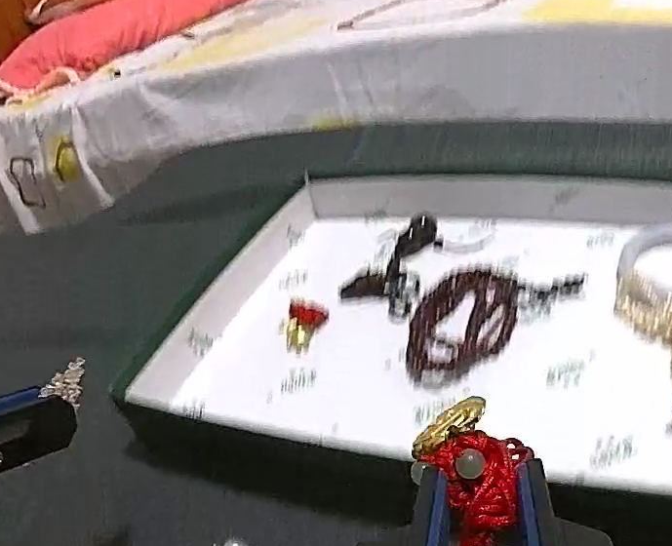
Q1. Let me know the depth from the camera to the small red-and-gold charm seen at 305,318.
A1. 31.1 centimeters.

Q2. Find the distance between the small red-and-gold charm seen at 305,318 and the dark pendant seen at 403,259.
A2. 7.0 centimeters.

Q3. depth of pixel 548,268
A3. 30.1 centimeters.

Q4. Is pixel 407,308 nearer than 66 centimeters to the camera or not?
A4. Yes.

